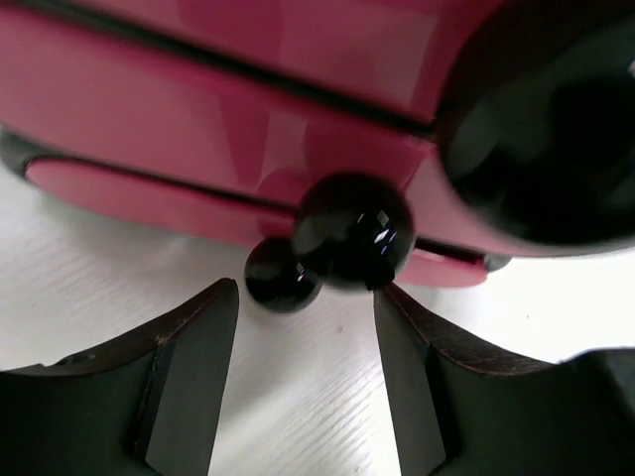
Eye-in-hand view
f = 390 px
### Is the round black drawer knob at pixel [352, 233] inside 4 centimeters of the manipulator's finger tips?
Nope.

### Measure the gap from the fingertips to the smaller knob at pixel [282, 276]. Give it in centimeters.
About 2.0 centimeters straight-line.

